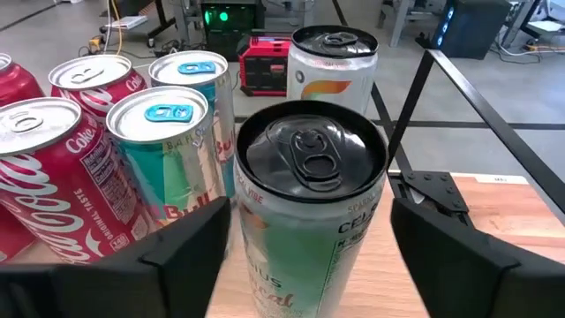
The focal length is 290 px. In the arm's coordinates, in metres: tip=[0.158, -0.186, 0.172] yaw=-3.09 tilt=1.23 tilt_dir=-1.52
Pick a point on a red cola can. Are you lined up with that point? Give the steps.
Red cola can: at (69, 195)
Where the gripper would land if lowered vertically: (313, 209)
Offset right in the image ≈ -0.134 m
Offset up in the image ≈ 0.039 m
Image right, in the arm's axes = (cos(yaw), sin(yaw)) = (cos(-3.09), sin(-3.09)) = (-0.999, -0.052)
Image up, in the arm's axes = (-sin(yaw), cos(yaw)) = (0.052, -0.999)
Move = offset right * image right + offset up * image up = -0.134 * (-0.999, -0.052) + 0.039 * (0.052, -0.999) = (0.136, -0.032) m
Target = tip + move = (0.158, -0.186) + (0.136, -0.032) = (0.294, -0.218) m
Distance to move = sqrt(0.136^2 + (-0.032)^2) = 0.140 m
Lined up (within 0.02 m)? 0.140 >= 0.02, so no
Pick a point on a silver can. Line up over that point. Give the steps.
Silver can: at (160, 119)
Where the gripper would land if lowered vertically: (313, 209)
Offset right in the image ≈ -0.075 m
Offset up in the image ≈ 0.054 m
Image right, in the arm's axes = (cos(yaw), sin(yaw)) = (cos(-3.09), sin(-3.09)) = (-0.999, -0.052)
Image up, in the arm's axes = (-sin(yaw), cos(yaw)) = (0.052, -0.999)
Move = offset right * image right + offset up * image up = -0.075 * (-0.999, -0.052) + 0.054 * (0.052, -0.999) = (0.078, -0.050) m
Target = tip + move = (0.158, -0.186) + (0.078, -0.050) = (0.236, -0.236) m
Distance to move = sqrt(0.078^2 + (-0.050)^2) = 0.093 m
Lined up before moving (within 0.02 m)? 0.093 >= 0.02, so no
